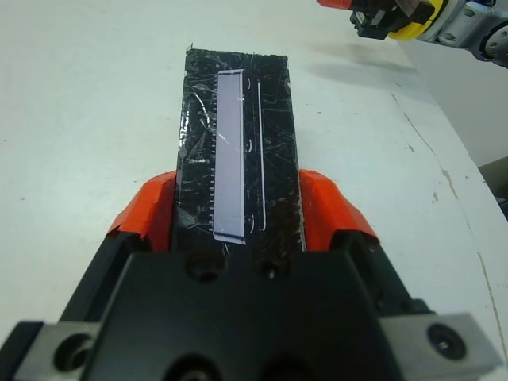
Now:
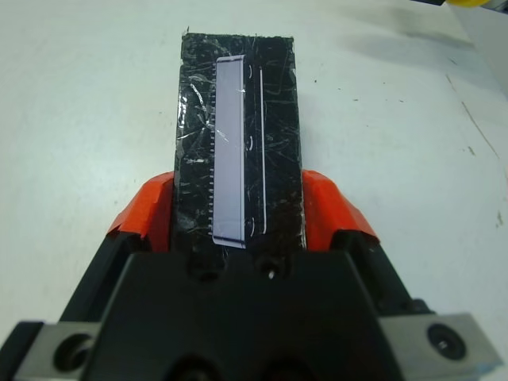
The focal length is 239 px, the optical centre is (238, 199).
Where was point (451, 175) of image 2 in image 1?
[393, 164]
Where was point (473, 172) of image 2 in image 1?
[412, 162]
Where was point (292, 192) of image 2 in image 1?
moved
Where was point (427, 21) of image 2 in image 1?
[378, 53]
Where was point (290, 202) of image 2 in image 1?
moved
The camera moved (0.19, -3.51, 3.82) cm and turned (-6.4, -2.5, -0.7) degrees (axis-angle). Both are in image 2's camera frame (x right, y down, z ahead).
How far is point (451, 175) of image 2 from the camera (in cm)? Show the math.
Match in image 1: (393, 164)
Lens distortion: small
Corrected for the turn = (393, 164) rotated by (6.4, 2.5, 0.7) degrees = (413, 137)
Shift in x = 413 − 451 = -38 px
Pixels from centre = 413 − 238 = 175 px
Depth = (focal length × move right − pixels from centre × move ahead) ÷ shift = (239 × 0.19 − 175 × 3.82) ÷ (-38) = (45.41 − 668.5) ÷ (-38) = -623.09 ÷ (-38) = 16.4 cm
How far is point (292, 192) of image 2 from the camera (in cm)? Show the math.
Match in image 1: it moved, so can't triangulate
Depth by eye ≈ 10.8 cm
